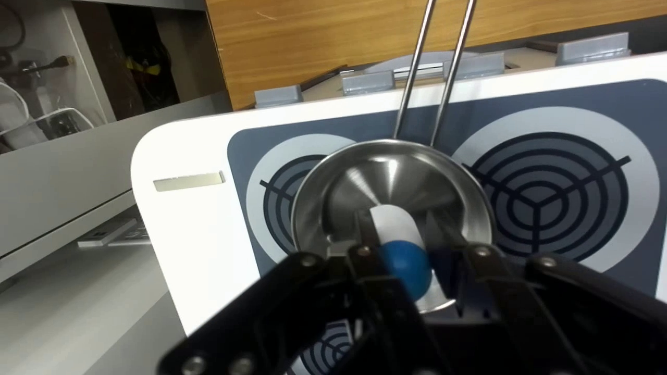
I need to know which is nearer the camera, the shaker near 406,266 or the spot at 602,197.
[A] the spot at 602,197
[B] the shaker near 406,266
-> B
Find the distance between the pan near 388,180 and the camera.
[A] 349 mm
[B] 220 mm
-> B
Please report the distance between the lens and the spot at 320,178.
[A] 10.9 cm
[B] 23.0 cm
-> B
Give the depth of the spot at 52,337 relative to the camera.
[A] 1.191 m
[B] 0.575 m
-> B
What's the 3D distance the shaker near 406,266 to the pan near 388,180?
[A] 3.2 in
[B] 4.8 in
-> A
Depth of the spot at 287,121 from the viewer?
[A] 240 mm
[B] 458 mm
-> A
